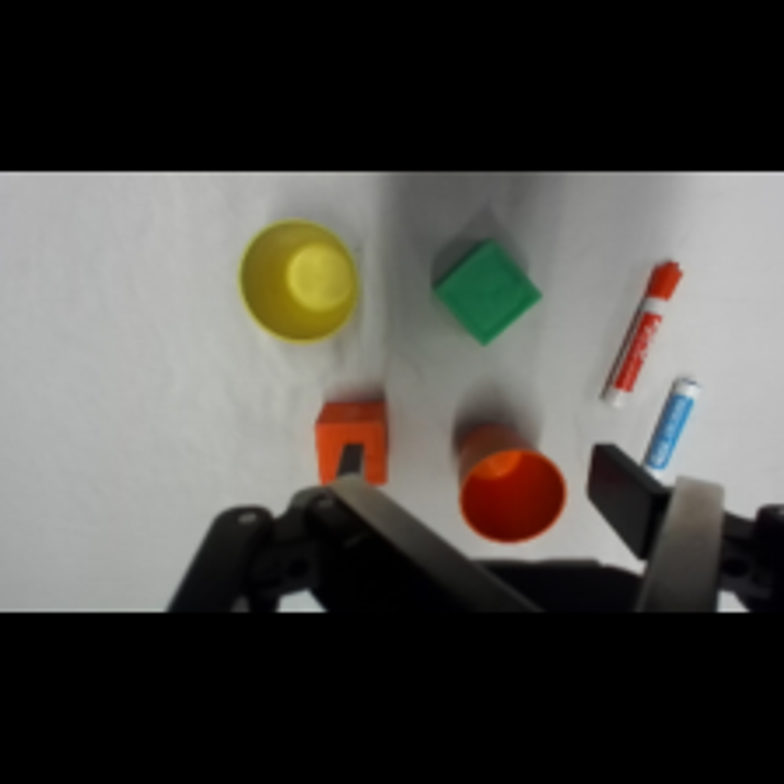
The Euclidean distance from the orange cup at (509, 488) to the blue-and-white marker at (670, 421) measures 6.0 in.
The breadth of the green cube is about 2.1 in.
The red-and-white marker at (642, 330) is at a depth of 13.8 in.
